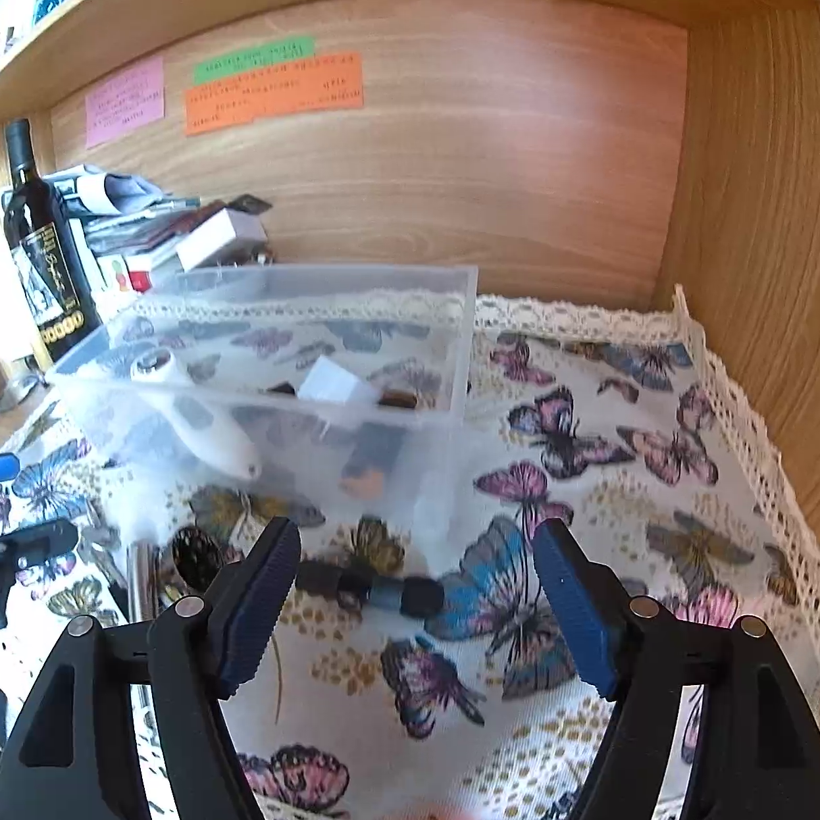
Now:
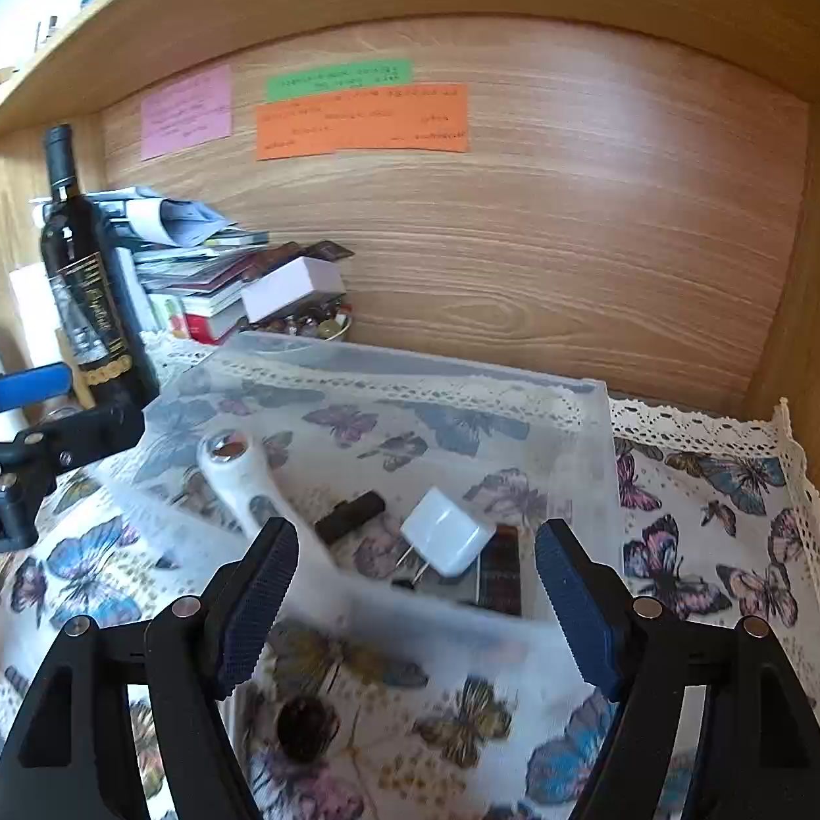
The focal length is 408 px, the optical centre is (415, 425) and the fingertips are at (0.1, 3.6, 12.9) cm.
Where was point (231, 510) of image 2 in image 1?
[163, 414]
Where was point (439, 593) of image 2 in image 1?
[338, 449]
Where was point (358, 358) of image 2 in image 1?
[274, 285]
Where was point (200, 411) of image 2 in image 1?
[143, 349]
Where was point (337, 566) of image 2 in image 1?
[250, 440]
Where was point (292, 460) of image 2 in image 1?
[219, 373]
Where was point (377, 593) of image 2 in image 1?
[284, 455]
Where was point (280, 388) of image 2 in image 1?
[212, 324]
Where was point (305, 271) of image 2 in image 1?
[228, 221]
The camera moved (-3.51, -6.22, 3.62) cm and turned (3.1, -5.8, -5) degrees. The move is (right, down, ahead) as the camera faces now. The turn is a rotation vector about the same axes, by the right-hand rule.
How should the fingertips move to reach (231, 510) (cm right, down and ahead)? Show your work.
Match in image 1: (163, 414)
Lens distortion: too large to triangulate
Depth ≈ 21.7 cm
Right of the camera ≈ -10.7 cm
Down from the camera ≈ 5.0 cm
Offset = (right, down, depth) - fingertips = (-10.7, 5.0, 21.7) - (0.1, 3.6, 12.9) = (-10.8, 1.4, 8.8) cm
Between the fingers? no
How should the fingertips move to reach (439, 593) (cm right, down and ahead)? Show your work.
Match in image 1: (338, 449)
Lens distortion: too large to triangulate
Depth ≈ 19.8 cm
Right of the camera ≈ 1.2 cm
Down from the camera ≈ 8.7 cm
Offset = (right, down, depth) - fingertips = (1.2, 8.7, 19.8) - (0.1, 3.6, 12.9) = (1.1, 5.1, 6.9) cm
Between the fingers? no
